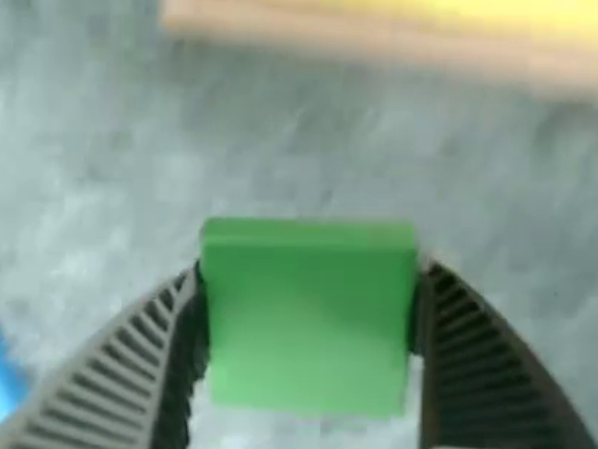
> Which is farther from the spot the photo was taken from, the point at (82, 433) or the point at (43, 57)?
A: the point at (82, 433) B: the point at (43, 57)
B
> What's the camera's distance to the point at (547, 53)?
A: 14.9 centimetres B: 42.3 centimetres C: 25.1 centimetres
A
> Which would the camera see as farther away: the point at (75, 321) or the point at (464, 31)?
A: the point at (464, 31) B: the point at (75, 321)
B
